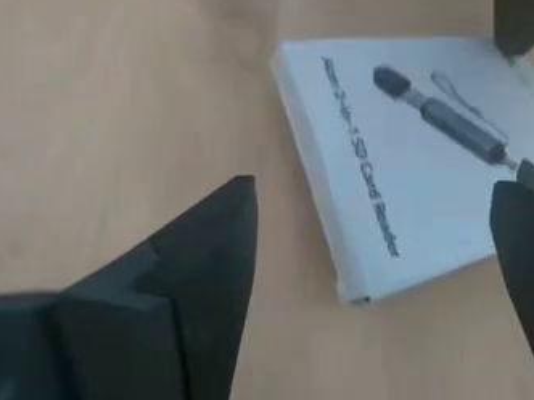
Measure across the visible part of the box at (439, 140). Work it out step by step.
Actual size ≈ 8.2 cm
Edge pixels: (409, 39), (475, 261)
Size in the image = √((475 - 409)² + (261 - 39)²) = 232 px
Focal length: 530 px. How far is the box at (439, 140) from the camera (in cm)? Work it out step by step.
Distance = focal length · actual size / size in the image = 530 · 8.2 / 232 = 18.7 cm
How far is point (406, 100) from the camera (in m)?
0.184
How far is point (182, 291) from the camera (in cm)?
6.3
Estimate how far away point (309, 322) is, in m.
0.160
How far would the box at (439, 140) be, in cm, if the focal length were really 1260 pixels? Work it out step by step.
Distance = focal length · actual size / size in the image = 1260 · 8.2 / 232 = 44.5 cm
